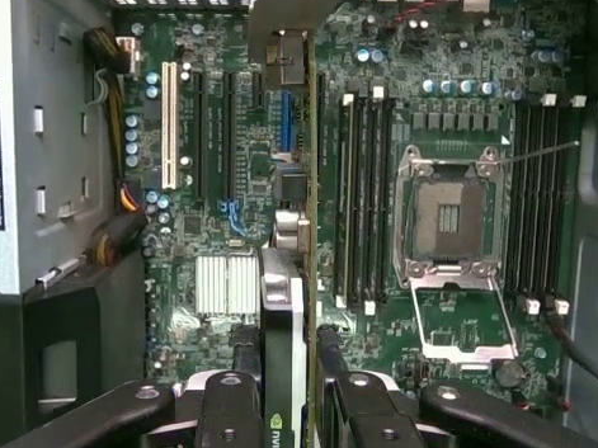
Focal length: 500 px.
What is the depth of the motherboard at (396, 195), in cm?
35.5
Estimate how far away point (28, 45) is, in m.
0.222
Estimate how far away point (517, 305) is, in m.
0.350
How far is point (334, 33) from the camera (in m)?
0.345
